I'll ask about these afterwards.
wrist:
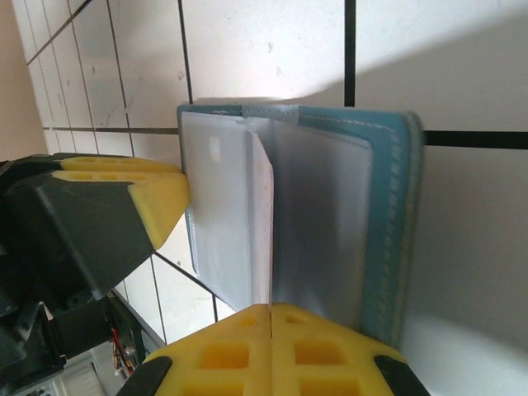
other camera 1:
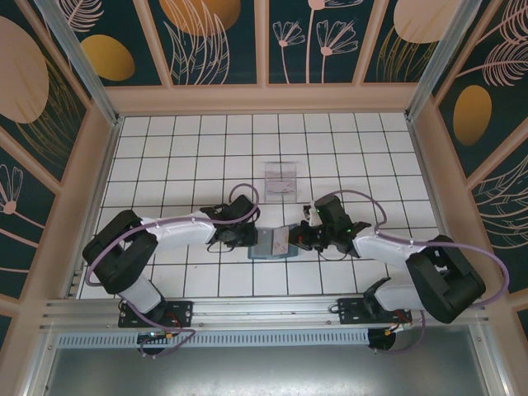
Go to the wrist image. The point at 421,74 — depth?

8.5 centimetres

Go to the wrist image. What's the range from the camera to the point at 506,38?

7.1 centimetres

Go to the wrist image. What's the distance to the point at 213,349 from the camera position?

7.0 centimetres

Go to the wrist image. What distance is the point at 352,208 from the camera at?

10.2 centimetres

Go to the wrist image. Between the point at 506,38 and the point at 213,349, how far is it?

9.3 centimetres

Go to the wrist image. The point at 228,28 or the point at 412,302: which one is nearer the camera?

the point at 412,302

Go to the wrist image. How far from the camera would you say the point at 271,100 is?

12.9 centimetres

